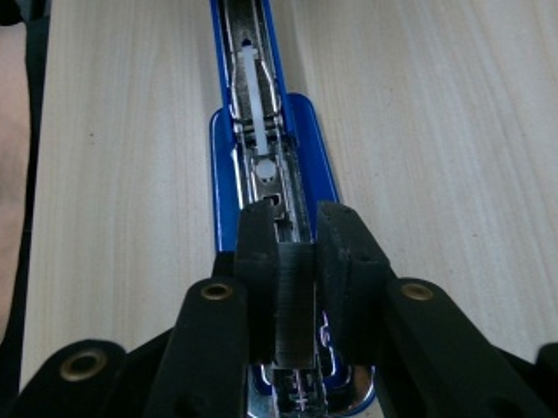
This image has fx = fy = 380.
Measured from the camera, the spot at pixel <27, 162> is 19.7 centimeters away.
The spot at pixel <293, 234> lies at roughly 13.8 centimeters from the camera.
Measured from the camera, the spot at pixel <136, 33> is 20.3 centimeters away.
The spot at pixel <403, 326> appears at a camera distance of 6.4 centimeters.
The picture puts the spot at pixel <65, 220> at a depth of 17.8 centimeters.
